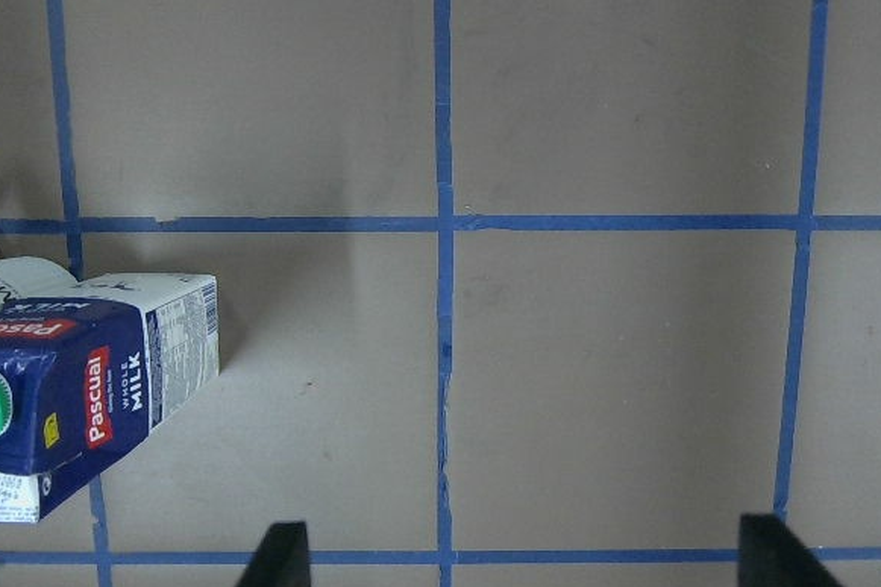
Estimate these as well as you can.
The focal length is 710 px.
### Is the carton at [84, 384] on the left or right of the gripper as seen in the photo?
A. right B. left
B

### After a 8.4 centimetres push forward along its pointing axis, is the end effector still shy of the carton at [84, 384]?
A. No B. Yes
B

